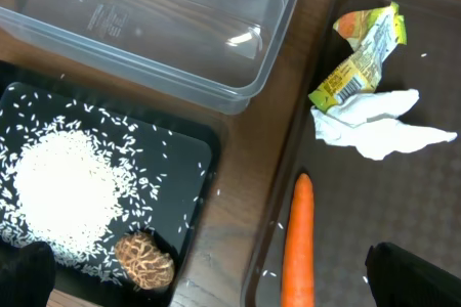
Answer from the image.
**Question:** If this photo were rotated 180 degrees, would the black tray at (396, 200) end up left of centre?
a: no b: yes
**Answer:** b

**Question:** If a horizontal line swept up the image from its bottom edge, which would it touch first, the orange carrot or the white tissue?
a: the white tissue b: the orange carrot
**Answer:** b

